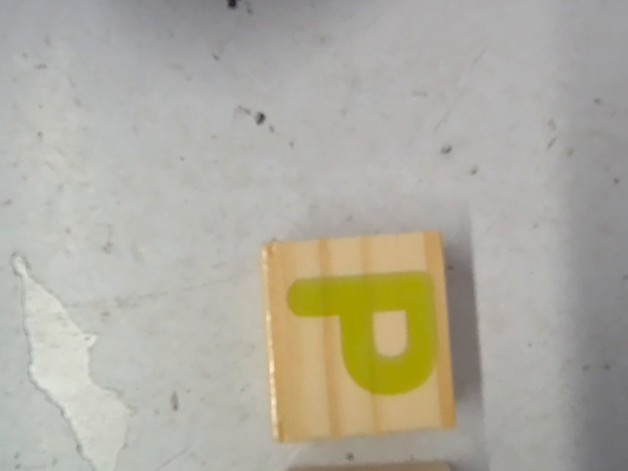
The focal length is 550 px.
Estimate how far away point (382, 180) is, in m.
0.102
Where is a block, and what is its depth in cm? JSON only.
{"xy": [355, 295], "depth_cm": 8.8}
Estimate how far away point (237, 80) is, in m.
0.101
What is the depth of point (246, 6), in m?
0.101
